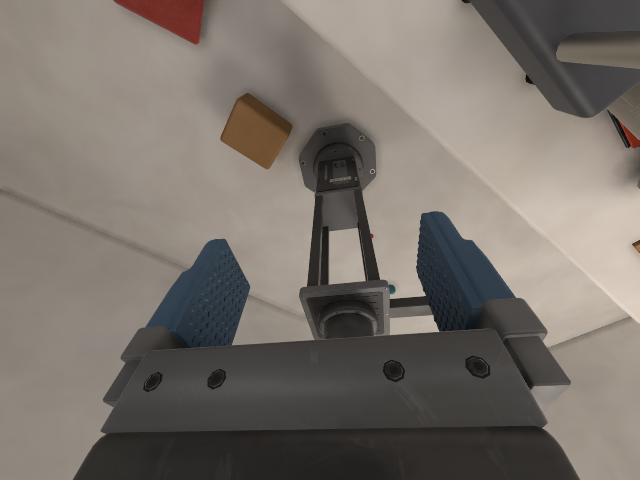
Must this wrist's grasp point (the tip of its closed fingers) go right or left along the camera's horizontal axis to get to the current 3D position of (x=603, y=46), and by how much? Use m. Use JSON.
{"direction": "right", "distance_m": 0.266}

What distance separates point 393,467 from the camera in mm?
43

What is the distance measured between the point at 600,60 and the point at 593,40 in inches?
0.93

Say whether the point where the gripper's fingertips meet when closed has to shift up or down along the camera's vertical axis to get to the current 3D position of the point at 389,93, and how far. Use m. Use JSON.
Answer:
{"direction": "up", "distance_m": 0.276}

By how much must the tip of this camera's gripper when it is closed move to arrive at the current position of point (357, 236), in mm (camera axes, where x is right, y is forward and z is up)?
(234, 1438, 30)

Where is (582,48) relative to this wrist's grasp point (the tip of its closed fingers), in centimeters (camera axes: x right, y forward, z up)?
(26.6, 12.4, 20.4)

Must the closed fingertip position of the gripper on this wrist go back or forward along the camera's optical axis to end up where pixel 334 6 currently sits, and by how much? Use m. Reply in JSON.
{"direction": "forward", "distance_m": 0.253}

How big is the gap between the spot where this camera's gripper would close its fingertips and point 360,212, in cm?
63.4

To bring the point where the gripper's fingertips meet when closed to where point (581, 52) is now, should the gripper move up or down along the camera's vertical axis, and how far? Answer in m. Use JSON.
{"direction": "up", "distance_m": 0.201}

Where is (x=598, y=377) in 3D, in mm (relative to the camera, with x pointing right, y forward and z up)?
(2204, 1971, -1088)

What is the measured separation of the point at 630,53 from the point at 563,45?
8.2 cm

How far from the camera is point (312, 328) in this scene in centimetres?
60.3

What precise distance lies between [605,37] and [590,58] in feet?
0.055

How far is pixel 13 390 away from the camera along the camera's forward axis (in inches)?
39.72

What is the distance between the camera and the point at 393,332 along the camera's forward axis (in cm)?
223.5

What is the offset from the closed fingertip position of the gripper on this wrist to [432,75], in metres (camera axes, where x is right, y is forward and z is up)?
(0.194, 0.304, 0.295)

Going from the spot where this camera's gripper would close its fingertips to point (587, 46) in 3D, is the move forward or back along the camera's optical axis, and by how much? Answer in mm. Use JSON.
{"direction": "forward", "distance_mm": 119}

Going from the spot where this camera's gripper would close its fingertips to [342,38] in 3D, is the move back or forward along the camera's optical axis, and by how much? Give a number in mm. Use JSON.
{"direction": "forward", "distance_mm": 276}

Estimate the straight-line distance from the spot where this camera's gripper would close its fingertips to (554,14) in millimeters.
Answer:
398

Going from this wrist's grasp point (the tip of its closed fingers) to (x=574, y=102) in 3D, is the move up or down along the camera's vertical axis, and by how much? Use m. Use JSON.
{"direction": "up", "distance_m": 0.195}
